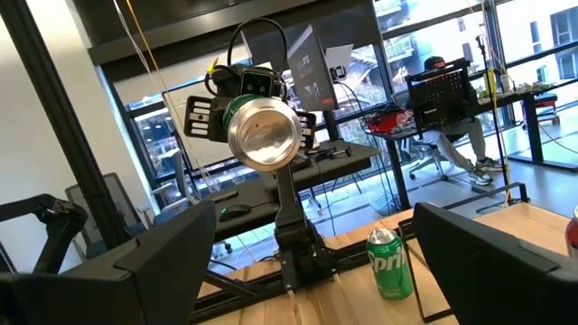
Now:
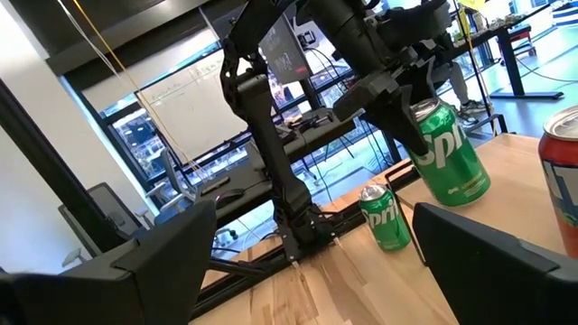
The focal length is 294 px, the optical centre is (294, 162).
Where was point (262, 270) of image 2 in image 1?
[256, 293]
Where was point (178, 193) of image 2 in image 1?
[182, 196]
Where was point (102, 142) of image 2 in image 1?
[121, 133]
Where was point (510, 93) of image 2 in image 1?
[529, 158]
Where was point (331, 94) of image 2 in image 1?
[349, 126]
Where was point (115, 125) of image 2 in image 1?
[136, 119]
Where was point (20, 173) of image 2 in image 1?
[38, 149]
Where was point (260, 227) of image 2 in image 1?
[256, 246]
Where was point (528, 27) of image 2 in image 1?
[554, 97]
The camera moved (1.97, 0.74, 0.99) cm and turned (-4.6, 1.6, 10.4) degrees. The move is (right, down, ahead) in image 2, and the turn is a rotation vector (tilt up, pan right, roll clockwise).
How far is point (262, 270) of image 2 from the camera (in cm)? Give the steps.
Same point in image 1: (256, 293)
Lens distortion: small
Without the rotation = (256, 293) rotated by (4.6, -1.6, -10.4) degrees = (271, 271)
Disparity in x = 271 − 262 = 9 px, too small to triangulate
Depth ≈ 67.4 cm
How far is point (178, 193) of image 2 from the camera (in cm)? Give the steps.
Same point in image 1: (182, 196)
Lens distortion: small
Without the rotation = (182, 196) rotated by (4.6, -1.6, -10.4) degrees = (179, 193)
Disparity in x = 179 − 178 = 1 px, too small to triangulate
Depth ≈ 295.8 cm
